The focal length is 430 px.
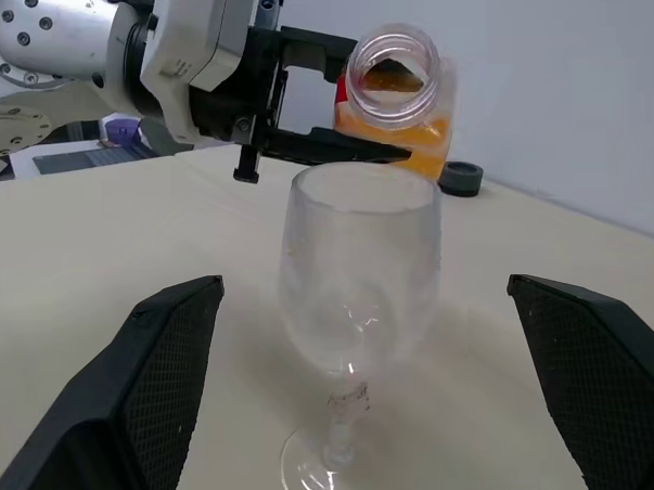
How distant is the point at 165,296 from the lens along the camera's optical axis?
8.2 cm

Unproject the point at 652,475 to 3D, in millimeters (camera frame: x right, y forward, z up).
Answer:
(46, 60, -33)

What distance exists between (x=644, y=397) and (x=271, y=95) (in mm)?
182

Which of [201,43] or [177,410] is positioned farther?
[201,43]

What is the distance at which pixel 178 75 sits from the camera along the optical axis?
16.9cm

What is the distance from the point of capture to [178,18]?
0.145 metres

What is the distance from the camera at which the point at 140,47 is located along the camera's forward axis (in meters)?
0.201

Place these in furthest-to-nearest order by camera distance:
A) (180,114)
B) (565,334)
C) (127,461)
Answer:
1. (180,114)
2. (565,334)
3. (127,461)

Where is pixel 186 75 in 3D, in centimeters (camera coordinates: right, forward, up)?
(-5.6, 16.9, 6.8)

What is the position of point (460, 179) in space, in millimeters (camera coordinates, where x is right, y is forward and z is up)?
(190, 611, 93)

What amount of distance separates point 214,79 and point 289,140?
4.4 cm

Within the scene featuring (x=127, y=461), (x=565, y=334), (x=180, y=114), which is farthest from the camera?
(x=180, y=114)

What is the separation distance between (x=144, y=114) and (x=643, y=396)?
0.229 metres

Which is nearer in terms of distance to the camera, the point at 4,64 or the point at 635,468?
the point at 635,468

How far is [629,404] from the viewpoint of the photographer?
0.064m

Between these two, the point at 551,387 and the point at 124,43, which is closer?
the point at 551,387

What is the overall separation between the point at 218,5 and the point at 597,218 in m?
0.643

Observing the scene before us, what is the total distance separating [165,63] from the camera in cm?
16.1

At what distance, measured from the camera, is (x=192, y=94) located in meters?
0.197

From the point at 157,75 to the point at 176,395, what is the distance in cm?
13.9

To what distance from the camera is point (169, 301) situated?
7.7 cm

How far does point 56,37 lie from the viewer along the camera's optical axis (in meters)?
0.197

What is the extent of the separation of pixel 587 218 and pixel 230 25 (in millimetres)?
611
